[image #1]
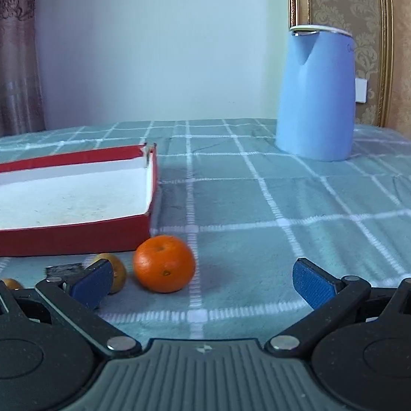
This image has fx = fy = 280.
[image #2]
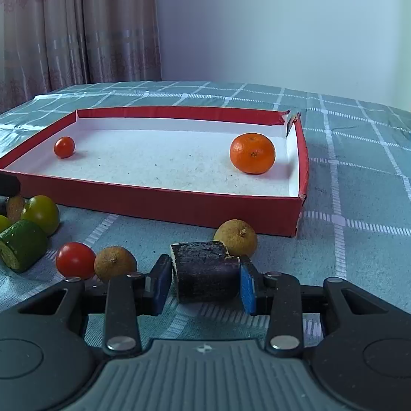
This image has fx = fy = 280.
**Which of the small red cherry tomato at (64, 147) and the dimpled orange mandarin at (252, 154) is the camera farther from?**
The small red cherry tomato.

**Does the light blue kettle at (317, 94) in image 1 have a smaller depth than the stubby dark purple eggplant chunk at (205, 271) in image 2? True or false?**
False.

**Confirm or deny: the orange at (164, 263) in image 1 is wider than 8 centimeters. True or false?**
False.

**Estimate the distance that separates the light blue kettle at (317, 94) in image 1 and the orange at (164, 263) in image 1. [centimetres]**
37.9 centimeters.

